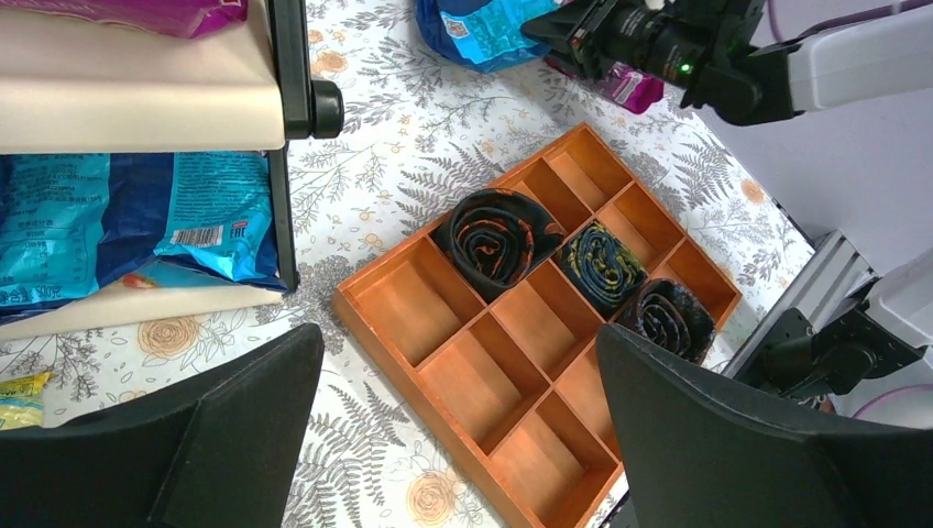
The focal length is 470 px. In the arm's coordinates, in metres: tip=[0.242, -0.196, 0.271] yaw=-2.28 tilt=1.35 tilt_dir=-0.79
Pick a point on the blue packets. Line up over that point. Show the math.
Blue packets: at (110, 220)
Going straight down, the gripper lands at: (353, 431)
Error right in the picture ≈ -0.176 m
Error up in the picture ≈ 0.113 m
Picture right, in the arm's axes = (cos(yaw), sin(yaw)) = (cos(-2.28), sin(-2.28)) = (-0.651, -0.759)
Picture up, in the arm's axes = (-sin(yaw), cos(yaw)) = (0.759, -0.651)
Move = error right × picture right + error up × picture up = -0.176 × (-0.651, -0.759) + 0.113 × (0.759, -0.651) = (0.200, 0.060) m
New position = tip + move = (0.242, -0.196) + (0.200, 0.060) = (0.442, -0.136) m
Distance to move = √(0.200² + 0.060²) = 0.209 m
Lined up before moving (within 0.02 m)? 0.209 ≥ 0.02, so no
